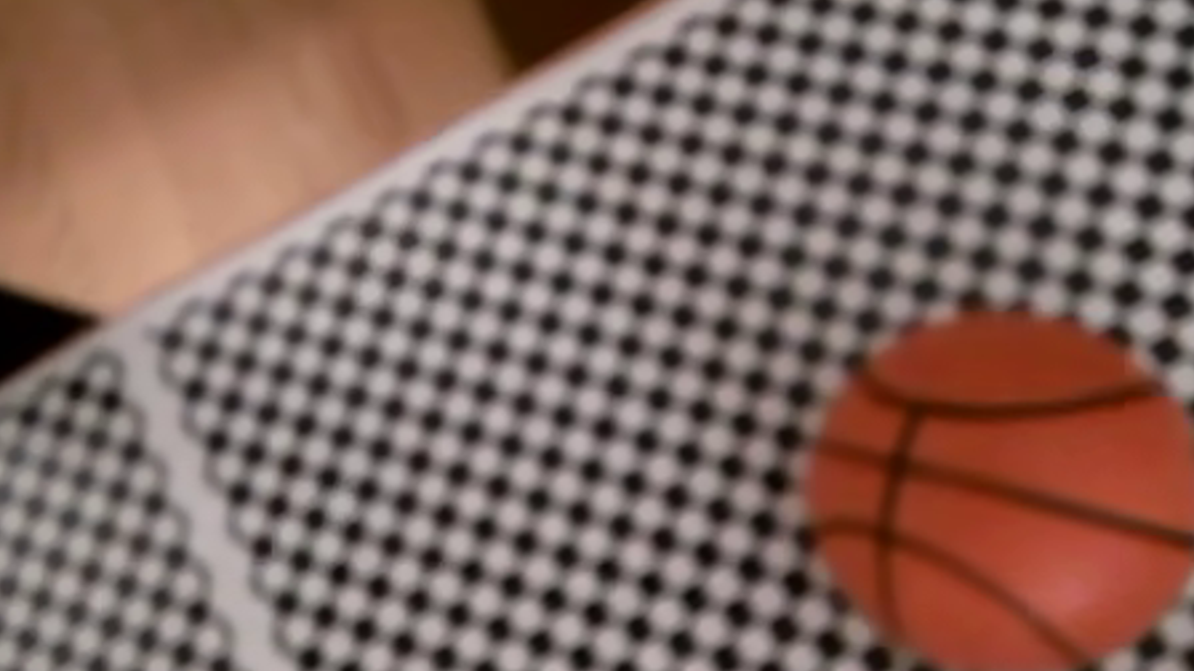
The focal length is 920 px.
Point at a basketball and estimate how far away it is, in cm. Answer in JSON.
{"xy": [1006, 480], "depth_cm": 13.1}
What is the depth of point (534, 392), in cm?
20.5
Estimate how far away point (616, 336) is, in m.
0.203
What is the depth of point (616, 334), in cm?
20.3
